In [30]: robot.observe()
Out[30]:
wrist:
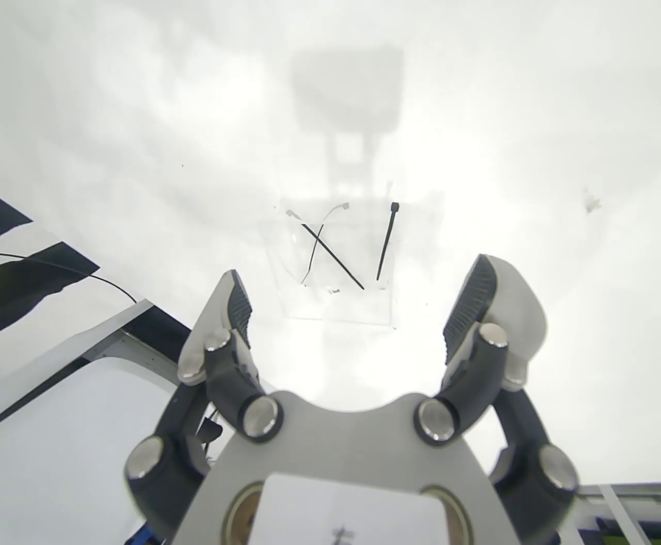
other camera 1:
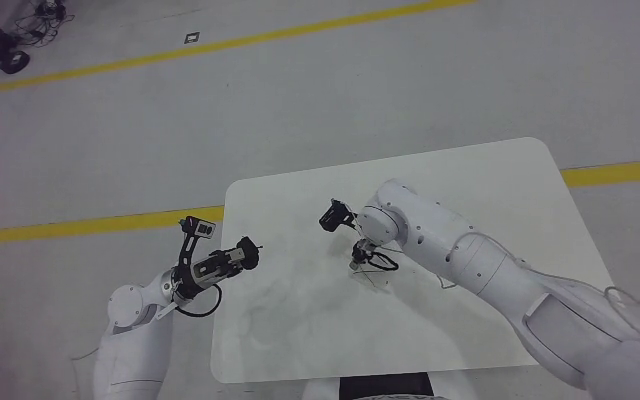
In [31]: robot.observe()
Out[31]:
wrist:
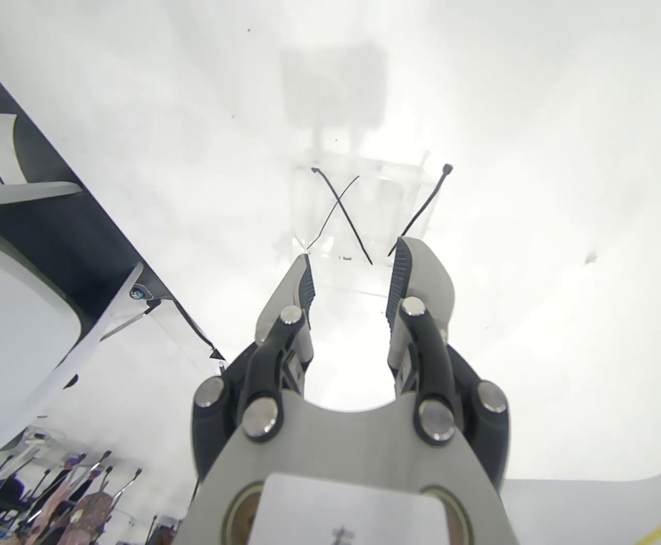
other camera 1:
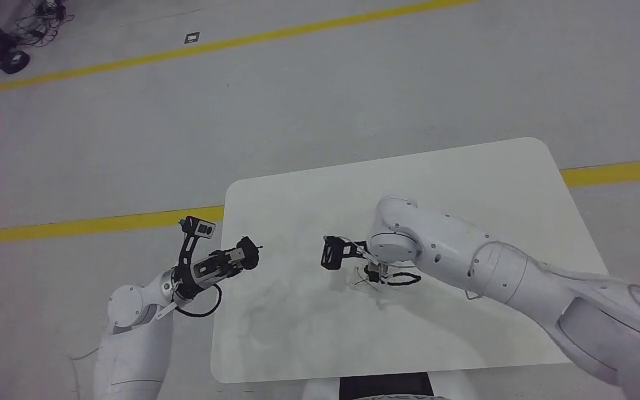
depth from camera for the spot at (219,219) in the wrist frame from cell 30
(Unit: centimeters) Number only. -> 21.0
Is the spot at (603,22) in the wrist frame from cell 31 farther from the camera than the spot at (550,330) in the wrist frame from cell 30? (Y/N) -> N
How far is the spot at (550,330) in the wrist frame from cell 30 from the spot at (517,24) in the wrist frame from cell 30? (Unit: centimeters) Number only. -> 22.8
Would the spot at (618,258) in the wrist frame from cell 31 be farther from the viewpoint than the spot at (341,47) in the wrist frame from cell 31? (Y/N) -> Y
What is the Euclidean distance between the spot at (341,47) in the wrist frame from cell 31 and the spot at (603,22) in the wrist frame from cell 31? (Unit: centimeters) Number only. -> 14.6
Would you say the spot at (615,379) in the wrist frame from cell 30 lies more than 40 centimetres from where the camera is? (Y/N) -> N
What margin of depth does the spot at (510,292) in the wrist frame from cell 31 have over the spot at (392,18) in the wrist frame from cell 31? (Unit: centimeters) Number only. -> 8.1
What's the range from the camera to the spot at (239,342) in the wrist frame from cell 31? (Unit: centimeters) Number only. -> 29.6
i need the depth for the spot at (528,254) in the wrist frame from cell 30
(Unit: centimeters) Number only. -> 17.6
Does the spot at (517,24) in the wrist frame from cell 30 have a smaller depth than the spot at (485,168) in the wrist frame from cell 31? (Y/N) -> Y
